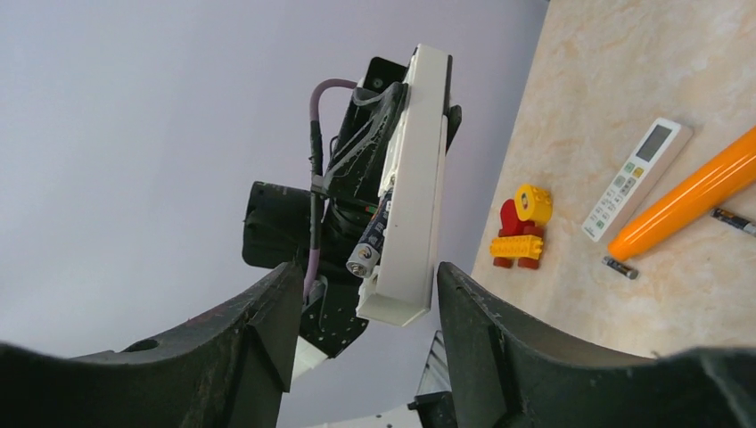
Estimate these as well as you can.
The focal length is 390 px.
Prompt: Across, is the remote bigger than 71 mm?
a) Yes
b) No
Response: b) No

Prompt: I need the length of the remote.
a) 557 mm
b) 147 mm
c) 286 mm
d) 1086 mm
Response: b) 147 mm

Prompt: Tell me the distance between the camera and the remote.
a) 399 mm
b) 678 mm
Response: a) 399 mm

